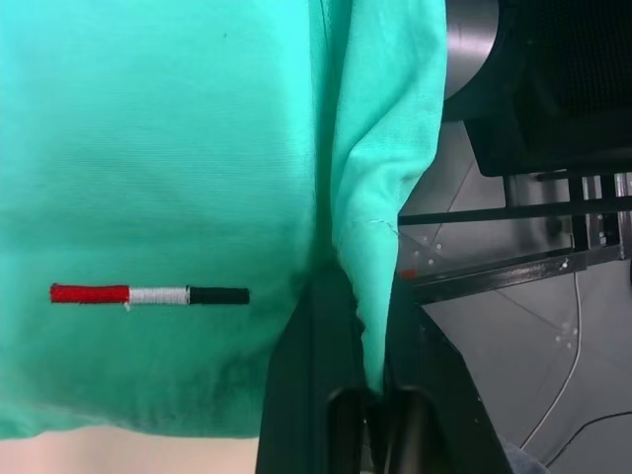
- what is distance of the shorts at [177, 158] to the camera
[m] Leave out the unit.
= 0.082
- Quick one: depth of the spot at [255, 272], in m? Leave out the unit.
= 0.089
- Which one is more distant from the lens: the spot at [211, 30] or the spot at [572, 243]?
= spot at [572, 243]
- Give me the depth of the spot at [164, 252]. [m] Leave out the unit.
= 0.087
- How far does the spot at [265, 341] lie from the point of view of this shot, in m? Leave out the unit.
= 0.088
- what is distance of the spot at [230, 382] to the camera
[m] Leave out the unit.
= 0.087
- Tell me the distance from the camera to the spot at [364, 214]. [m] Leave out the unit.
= 0.072
